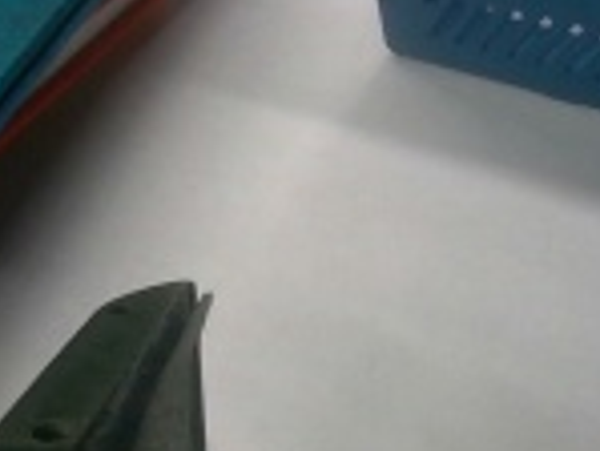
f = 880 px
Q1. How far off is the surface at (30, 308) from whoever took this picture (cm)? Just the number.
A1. 18.1

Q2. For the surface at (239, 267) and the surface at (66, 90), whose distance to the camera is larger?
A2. surface at (66, 90)

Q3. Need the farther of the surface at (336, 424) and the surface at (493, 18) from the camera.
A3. surface at (493, 18)

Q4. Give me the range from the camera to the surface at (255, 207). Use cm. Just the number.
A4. 18.5

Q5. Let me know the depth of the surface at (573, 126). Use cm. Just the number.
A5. 17.9

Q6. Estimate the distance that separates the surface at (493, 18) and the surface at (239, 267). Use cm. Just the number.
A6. 7.2

